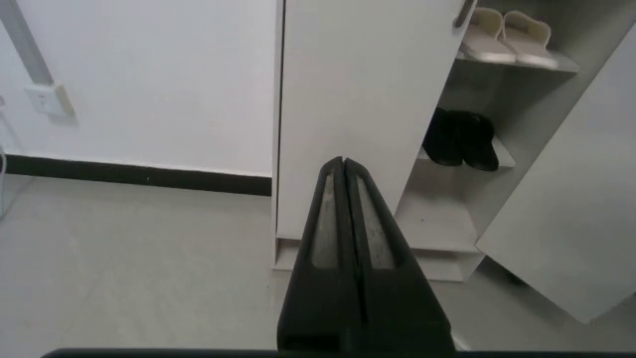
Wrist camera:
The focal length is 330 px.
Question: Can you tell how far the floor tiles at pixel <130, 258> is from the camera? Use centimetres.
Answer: Looks like 90 centimetres.

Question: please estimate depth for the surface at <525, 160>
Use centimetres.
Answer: Maybe 72 centimetres.

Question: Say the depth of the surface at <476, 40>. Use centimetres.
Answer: 58 centimetres.

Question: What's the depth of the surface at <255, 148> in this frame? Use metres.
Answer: The surface at <255, 148> sits about 0.99 metres away.

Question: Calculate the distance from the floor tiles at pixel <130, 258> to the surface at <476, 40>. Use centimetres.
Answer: Roughly 99 centimetres.

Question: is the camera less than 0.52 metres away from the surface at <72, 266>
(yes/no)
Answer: no

